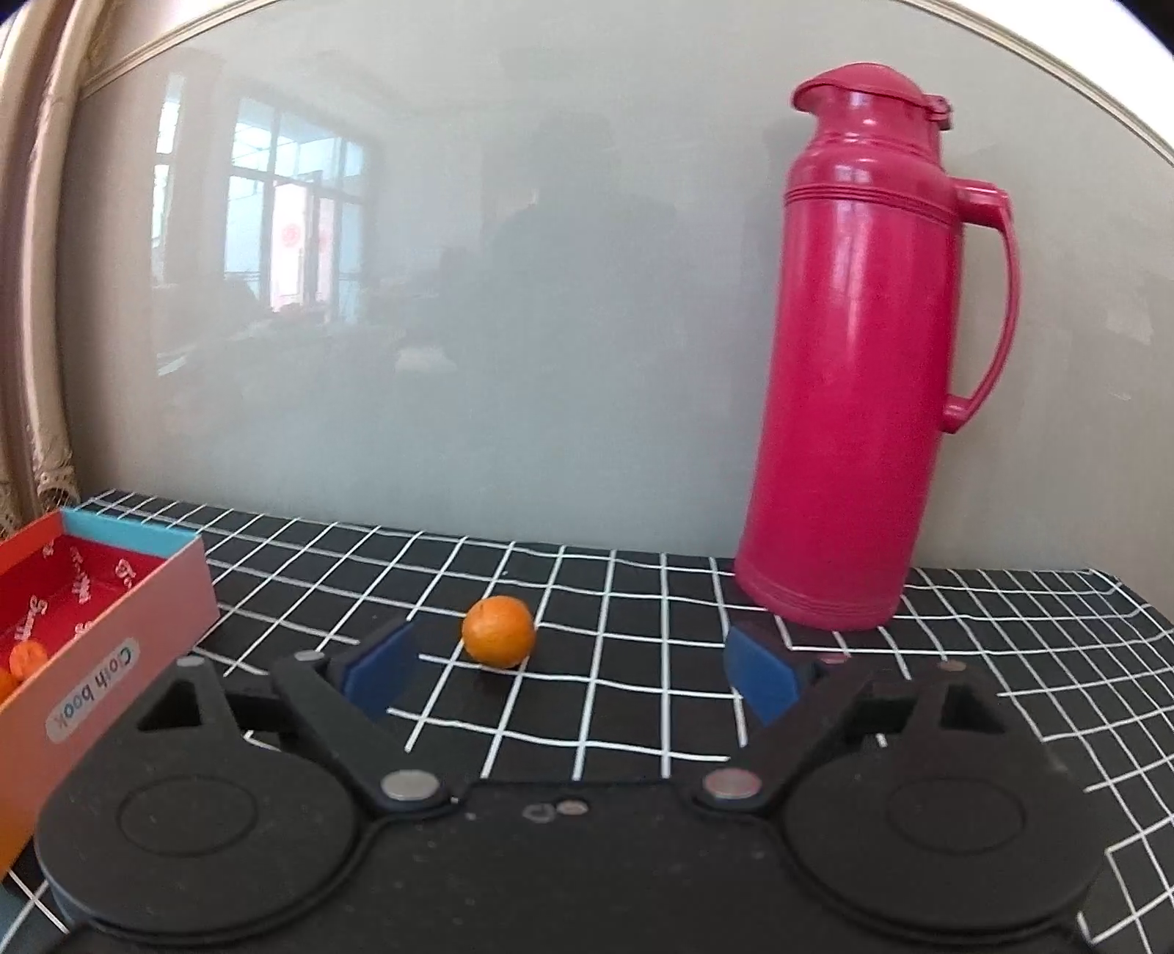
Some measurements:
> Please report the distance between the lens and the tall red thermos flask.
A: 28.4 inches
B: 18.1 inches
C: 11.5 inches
C
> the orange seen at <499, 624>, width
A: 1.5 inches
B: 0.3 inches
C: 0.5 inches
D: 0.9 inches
A
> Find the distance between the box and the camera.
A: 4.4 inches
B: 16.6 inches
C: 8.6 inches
C
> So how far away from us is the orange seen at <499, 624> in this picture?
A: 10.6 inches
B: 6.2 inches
A
